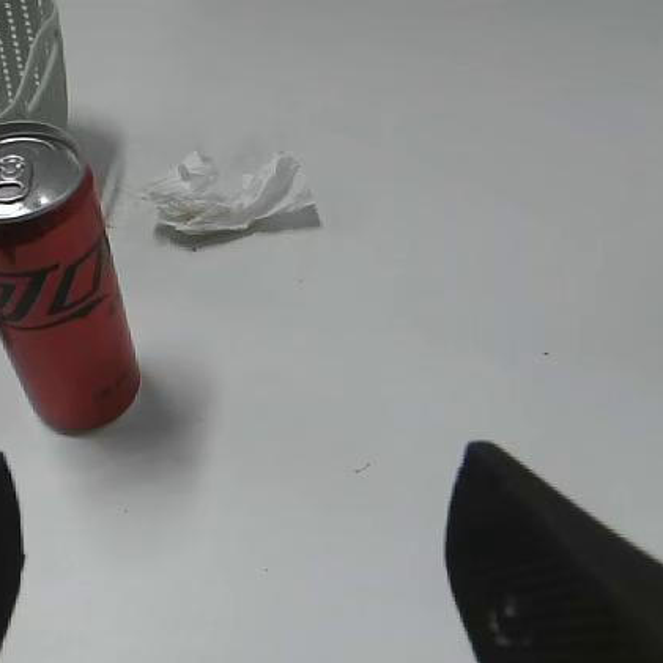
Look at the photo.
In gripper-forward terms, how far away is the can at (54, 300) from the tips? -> 19.0 centimetres
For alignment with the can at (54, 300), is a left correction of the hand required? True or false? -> true
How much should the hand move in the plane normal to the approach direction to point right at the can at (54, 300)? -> 7.0 centimetres left, 3.6 centimetres down
